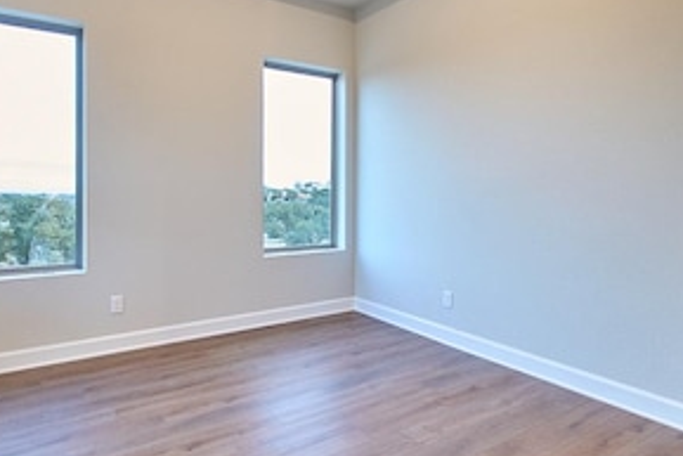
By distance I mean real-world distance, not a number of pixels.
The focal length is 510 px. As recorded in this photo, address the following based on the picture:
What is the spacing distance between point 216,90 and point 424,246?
6.45ft

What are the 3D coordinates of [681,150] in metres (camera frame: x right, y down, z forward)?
(1.56, -0.36, 2.32)

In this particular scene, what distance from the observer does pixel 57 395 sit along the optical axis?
279 cm

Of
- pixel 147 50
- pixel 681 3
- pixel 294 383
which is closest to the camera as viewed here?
pixel 681 3

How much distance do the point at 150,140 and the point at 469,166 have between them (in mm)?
2223

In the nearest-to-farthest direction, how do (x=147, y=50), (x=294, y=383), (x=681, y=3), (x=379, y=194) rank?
(x=681, y=3), (x=294, y=383), (x=147, y=50), (x=379, y=194)

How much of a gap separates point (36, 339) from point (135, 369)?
0.68 meters

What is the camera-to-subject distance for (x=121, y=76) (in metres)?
3.42

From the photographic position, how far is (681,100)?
2308mm

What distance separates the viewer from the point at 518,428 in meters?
2.43

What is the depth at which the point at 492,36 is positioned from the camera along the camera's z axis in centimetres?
322

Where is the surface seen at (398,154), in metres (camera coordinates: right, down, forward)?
(0.45, -0.60, 4.10)

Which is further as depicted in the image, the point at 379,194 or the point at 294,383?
the point at 379,194

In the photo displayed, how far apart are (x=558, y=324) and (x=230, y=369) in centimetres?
197

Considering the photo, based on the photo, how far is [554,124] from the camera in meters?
2.89

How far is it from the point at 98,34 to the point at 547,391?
3.54m

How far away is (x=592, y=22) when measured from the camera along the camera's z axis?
2656 mm

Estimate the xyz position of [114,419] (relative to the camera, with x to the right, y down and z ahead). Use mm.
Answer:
(-1108, 925, 2520)

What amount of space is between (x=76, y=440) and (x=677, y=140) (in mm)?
3052

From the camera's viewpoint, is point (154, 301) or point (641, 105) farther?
point (154, 301)

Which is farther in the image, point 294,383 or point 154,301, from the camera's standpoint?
point 154,301

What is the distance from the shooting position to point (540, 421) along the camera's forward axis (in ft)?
8.21

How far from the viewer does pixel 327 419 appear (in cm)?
253
